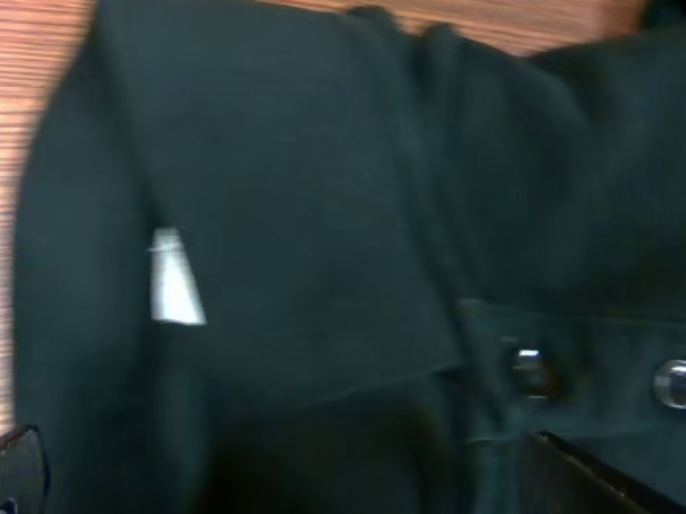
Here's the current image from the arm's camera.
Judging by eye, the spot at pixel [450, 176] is 7.2 inches from the camera.
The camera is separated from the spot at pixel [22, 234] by 5.6 inches.
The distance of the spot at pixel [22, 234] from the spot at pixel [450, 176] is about 5.5 inches.
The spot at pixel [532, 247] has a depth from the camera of 7.4 inches.
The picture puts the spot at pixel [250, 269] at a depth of 6.4 inches.
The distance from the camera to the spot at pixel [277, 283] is 6.5 inches.
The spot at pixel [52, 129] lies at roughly 5.8 inches from the camera.
